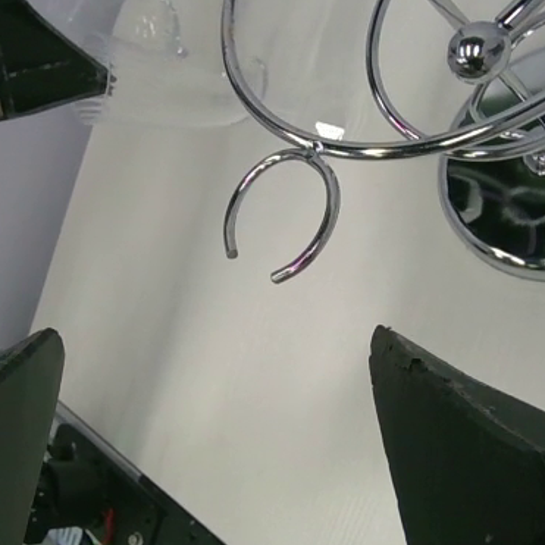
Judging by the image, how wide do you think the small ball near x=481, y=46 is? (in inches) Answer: 0.5 in.
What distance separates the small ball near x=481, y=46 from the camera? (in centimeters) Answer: 12.7 cm.
